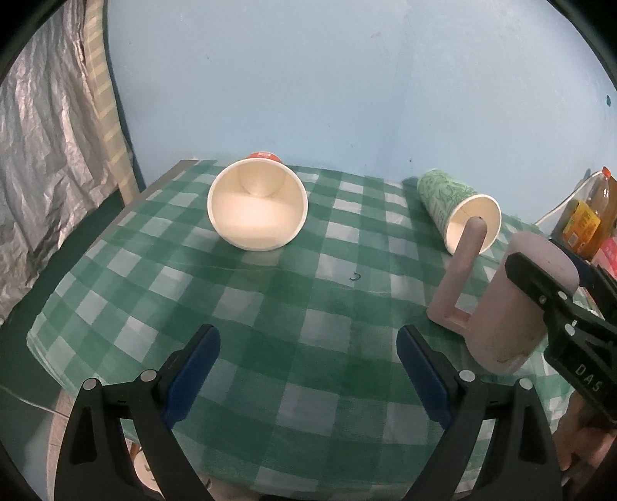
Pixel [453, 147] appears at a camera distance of 31.0 cm.
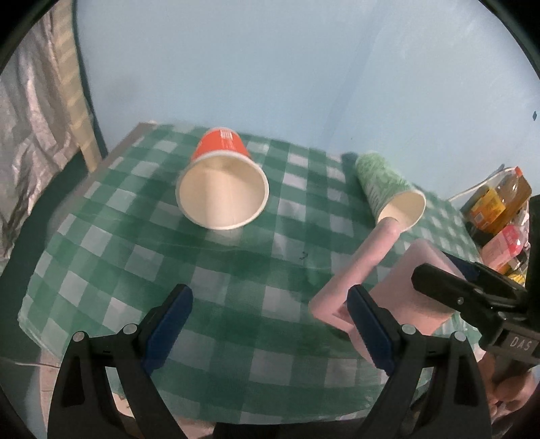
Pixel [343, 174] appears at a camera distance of 34.1 cm.
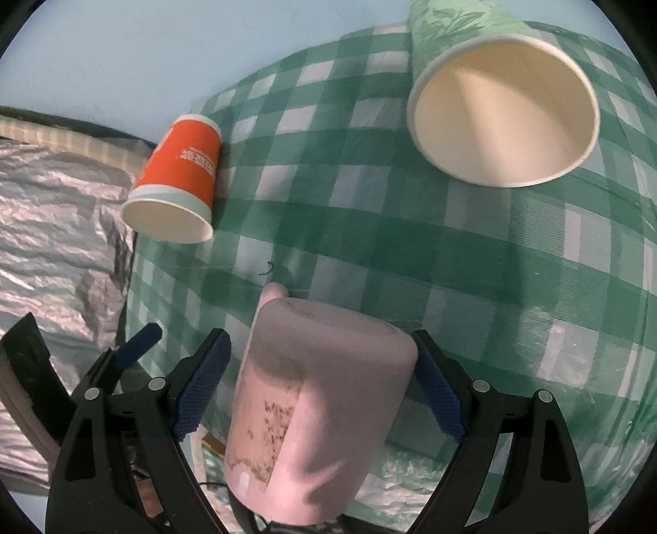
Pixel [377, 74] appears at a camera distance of 14.7 cm.
